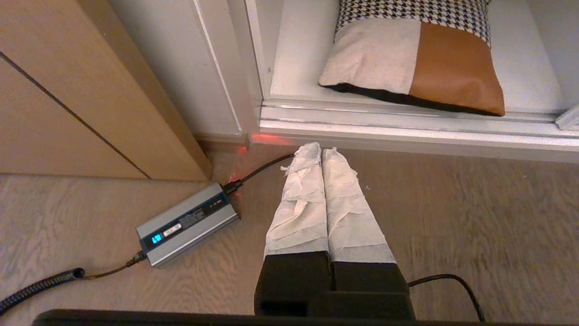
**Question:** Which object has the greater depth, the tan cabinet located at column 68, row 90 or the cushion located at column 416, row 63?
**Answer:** The cushion

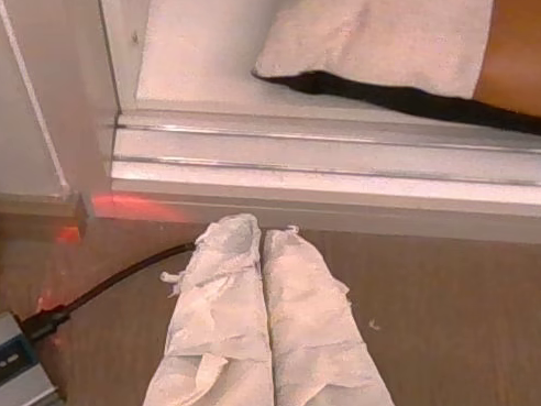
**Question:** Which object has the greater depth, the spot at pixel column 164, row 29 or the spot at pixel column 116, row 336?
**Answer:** The spot at pixel column 164, row 29

